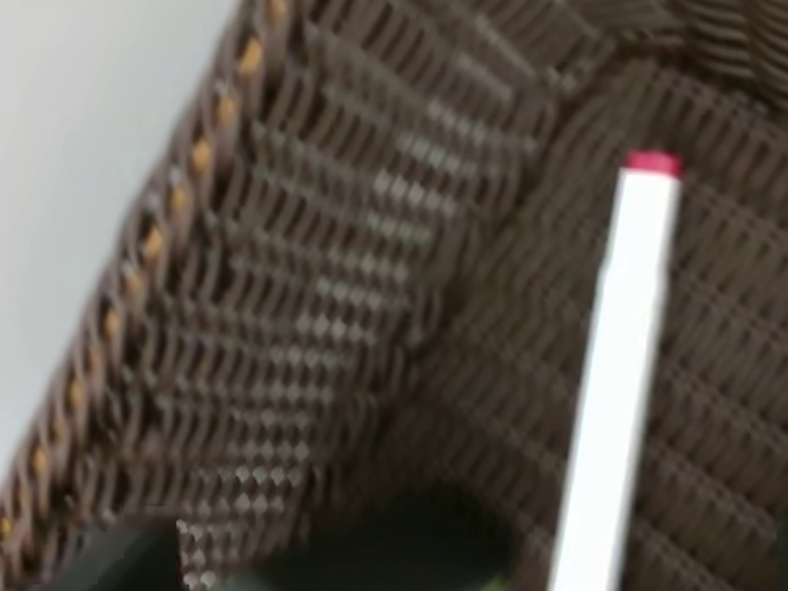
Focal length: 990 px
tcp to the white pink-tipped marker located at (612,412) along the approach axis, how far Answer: Roughly 11.7 cm.
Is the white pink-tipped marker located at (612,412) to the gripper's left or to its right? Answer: Right, no doubt.
